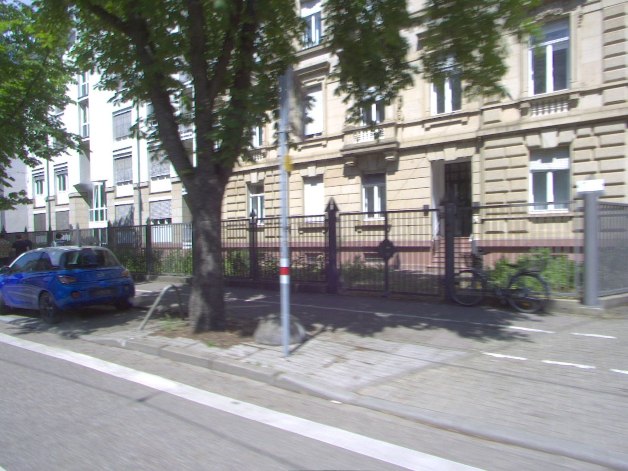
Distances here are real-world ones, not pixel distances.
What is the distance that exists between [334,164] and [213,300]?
1156cm

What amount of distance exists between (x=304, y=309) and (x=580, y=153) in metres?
9.82

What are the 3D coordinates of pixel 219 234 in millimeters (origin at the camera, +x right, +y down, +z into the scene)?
(-1512, -22, 6229)

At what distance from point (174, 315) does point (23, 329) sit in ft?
8.51

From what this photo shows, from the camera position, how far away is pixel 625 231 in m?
7.46

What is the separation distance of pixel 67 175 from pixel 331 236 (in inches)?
1109

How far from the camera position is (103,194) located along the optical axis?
30.5 metres

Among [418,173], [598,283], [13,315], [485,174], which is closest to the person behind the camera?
[598,283]

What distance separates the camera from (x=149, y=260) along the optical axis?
46.4 ft

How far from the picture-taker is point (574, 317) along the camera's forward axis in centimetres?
661

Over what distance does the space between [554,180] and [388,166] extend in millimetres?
5733

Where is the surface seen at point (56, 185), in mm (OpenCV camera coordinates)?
(-19957, -3722, 30837)

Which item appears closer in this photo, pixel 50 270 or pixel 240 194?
pixel 50 270

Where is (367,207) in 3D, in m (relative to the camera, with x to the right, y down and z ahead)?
(2.28, -1.16, 16.32)

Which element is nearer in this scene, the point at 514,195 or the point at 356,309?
the point at 356,309

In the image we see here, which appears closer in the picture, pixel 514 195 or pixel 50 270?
pixel 50 270

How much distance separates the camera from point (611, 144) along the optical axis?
11.1 metres

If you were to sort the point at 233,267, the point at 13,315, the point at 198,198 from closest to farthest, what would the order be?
the point at 198,198, the point at 13,315, the point at 233,267

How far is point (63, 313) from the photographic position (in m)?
7.82

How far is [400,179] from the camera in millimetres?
14926

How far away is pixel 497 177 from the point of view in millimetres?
12773

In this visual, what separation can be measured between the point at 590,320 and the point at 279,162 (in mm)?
13947

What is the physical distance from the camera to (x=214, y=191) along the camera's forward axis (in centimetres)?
620
